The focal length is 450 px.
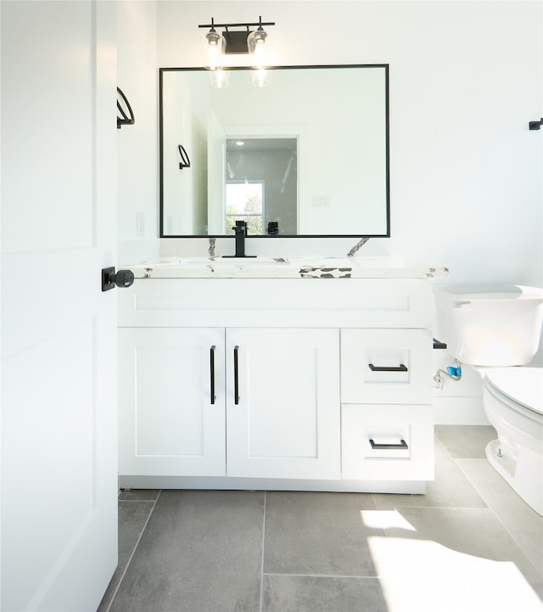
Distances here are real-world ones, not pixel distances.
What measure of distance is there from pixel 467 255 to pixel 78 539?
1.97 meters

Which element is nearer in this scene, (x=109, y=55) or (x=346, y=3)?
(x=109, y=55)

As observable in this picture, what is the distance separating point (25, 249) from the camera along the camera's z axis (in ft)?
2.41

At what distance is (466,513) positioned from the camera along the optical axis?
1506mm

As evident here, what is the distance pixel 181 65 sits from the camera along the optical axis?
2.15 metres

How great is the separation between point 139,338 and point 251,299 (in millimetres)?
413

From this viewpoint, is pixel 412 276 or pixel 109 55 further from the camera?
pixel 412 276

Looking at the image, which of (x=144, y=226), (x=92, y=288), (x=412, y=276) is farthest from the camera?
(x=144, y=226)

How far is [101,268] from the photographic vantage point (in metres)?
1.07

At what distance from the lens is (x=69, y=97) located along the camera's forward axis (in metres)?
0.89

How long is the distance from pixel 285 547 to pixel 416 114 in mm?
1924

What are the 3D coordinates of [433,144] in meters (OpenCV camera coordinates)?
(0.77, -0.77, 2.13)

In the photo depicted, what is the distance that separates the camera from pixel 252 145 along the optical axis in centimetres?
212

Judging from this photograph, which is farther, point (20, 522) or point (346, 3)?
point (346, 3)

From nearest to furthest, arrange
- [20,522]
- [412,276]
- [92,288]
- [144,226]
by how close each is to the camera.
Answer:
[20,522] → [92,288] → [412,276] → [144,226]

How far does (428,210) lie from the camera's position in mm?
2158

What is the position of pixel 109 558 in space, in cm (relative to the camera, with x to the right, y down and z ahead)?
(-42, 65, 115)

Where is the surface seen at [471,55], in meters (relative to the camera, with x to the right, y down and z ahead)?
(0.94, -1.17, 2.10)

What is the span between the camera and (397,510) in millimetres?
1534

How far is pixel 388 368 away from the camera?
5.04 ft

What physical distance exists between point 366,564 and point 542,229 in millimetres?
1764

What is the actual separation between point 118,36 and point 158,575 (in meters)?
1.79

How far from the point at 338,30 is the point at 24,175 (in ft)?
6.22
